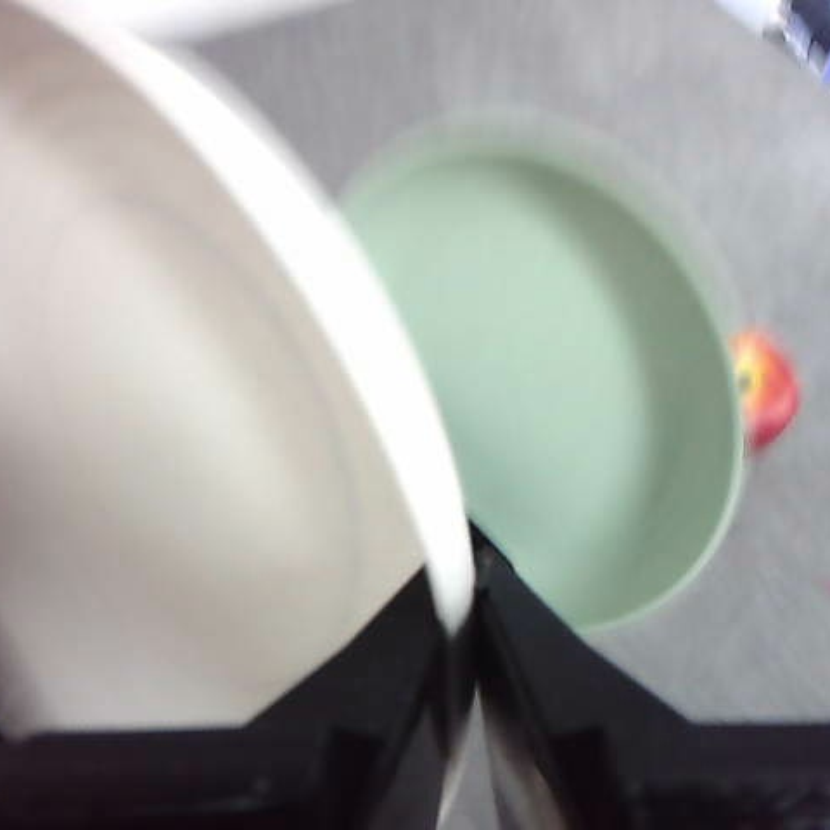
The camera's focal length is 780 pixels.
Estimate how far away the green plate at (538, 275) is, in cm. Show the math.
Real size ≈ 18.0 cm
Edge pixels: (480, 131), (670, 591)
Size in pixels = sqrt((670 - 480)^2 + (591 - 131)^2) = 498 px
Distance = focal length * real size / size in pixels = 780 * 18.0 / 498 = 28.2 cm
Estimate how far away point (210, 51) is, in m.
0.52
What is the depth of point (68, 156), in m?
0.14
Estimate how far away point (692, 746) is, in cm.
5.5
